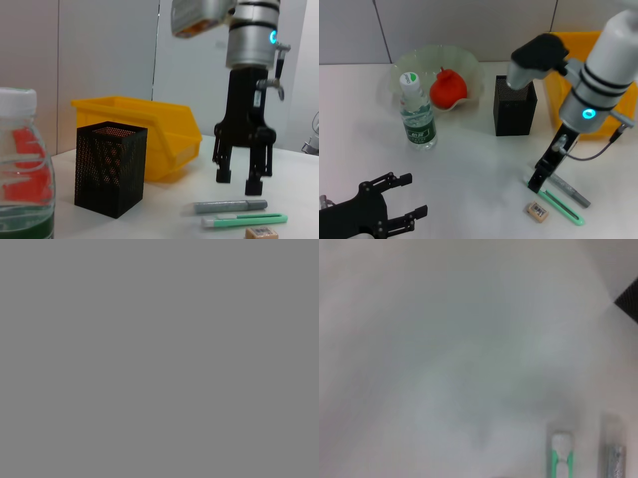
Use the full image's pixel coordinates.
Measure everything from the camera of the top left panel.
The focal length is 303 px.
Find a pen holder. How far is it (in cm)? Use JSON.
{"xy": [110, 167], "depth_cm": 38.8}
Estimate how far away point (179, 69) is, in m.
0.902
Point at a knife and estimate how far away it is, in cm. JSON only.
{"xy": [244, 220], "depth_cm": 39.9}
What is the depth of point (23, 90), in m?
0.212
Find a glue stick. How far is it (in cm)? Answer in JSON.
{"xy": [230, 205], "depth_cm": 43.6}
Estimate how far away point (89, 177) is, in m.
0.404
